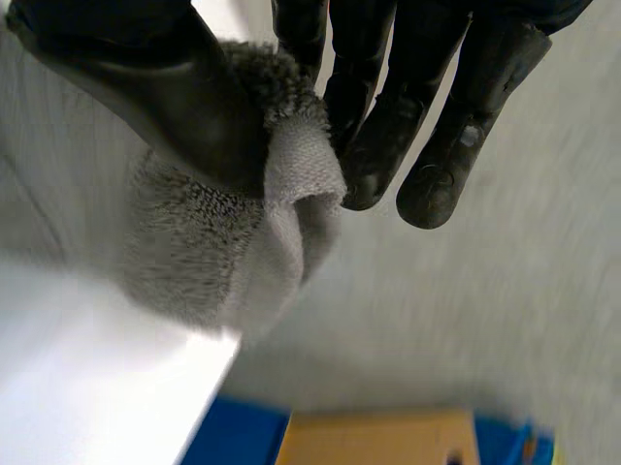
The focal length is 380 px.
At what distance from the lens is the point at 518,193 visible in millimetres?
591

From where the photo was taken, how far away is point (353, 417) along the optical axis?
0.891m

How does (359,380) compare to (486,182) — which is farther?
(359,380)

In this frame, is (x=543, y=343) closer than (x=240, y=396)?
Yes

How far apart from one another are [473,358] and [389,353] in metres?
0.163

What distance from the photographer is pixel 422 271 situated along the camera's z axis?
27.35 inches

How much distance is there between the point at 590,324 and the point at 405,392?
1.269ft

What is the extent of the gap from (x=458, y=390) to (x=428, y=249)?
0.352 m

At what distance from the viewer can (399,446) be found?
2.585 ft

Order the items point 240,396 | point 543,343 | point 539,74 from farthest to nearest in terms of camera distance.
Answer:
1. point 240,396
2. point 543,343
3. point 539,74

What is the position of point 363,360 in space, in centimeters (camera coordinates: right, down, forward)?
(12.2, 28.6, 82.9)

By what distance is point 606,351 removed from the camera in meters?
0.676

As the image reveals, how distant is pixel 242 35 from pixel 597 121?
20.58 inches

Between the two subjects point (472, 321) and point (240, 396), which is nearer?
point (472, 321)

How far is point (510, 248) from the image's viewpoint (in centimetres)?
63.5

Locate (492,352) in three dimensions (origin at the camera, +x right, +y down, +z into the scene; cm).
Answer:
(36.0, 23.9, 73.8)

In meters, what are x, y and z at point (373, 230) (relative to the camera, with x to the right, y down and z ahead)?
(0.117, 0.001, 0.680)

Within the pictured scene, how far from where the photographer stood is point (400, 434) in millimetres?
811

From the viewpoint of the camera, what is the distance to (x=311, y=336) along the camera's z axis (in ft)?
2.725

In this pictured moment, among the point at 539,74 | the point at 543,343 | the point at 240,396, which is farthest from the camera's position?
the point at 240,396

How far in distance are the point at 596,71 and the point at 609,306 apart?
0.389 m

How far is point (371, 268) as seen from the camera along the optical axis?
2.354ft

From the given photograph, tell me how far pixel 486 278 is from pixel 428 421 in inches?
14.52
